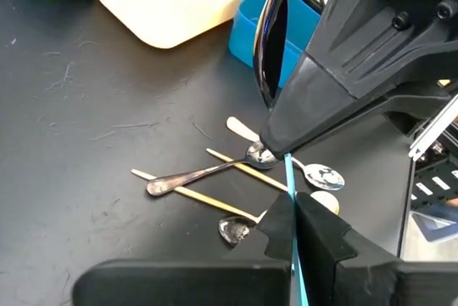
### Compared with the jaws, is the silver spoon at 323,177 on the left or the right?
Right.

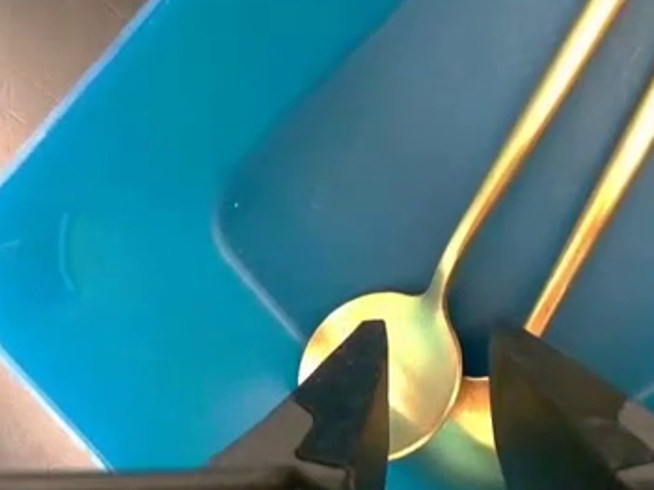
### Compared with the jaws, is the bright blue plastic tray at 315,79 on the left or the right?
Left.

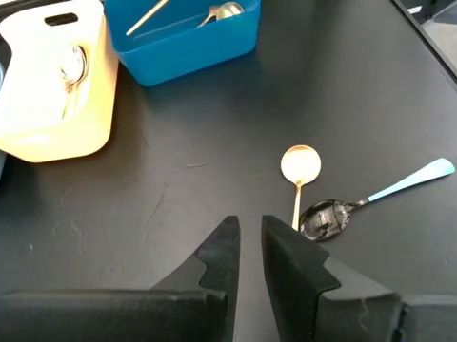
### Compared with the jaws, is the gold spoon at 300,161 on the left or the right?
Right.

